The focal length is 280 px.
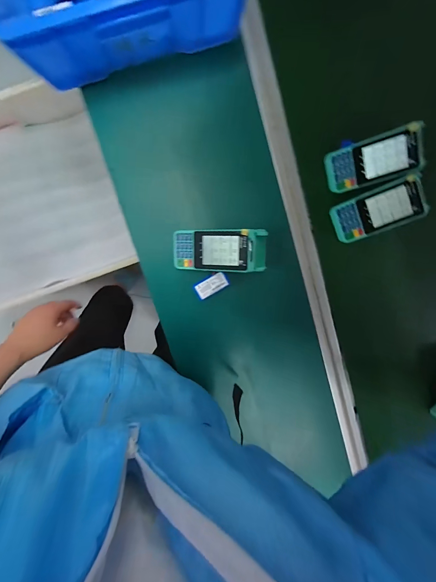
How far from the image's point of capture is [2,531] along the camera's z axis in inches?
6.32

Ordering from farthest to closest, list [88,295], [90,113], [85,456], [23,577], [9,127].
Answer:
[88,295] > [9,127] > [90,113] > [85,456] > [23,577]

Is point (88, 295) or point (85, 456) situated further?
point (88, 295)

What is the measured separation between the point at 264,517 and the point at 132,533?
97 millimetres

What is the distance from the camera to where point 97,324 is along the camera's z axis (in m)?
1.028

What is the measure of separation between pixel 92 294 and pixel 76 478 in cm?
101.7

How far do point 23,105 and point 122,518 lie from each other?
921 millimetres

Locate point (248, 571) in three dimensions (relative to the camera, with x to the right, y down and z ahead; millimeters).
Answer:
(16, 151, 158)

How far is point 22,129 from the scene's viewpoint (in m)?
0.734

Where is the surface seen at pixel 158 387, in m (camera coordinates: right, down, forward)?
(-0.086, 0.137, 0.405)

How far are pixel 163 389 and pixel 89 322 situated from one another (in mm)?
727

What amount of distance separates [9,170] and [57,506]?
87.7 cm

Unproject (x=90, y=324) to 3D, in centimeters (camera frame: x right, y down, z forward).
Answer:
(-46.6, 12.0, 101.1)

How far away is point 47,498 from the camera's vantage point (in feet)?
0.594

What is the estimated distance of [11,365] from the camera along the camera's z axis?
0.405m

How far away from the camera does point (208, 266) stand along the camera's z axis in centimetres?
53.1

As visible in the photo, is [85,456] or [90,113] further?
[90,113]

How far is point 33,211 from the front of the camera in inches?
31.35

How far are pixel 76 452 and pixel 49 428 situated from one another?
136 mm

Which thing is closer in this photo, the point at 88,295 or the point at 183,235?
the point at 183,235

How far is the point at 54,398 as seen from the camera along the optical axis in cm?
34.6

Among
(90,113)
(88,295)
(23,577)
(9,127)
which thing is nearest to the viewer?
(23,577)

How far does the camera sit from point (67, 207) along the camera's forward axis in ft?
2.693
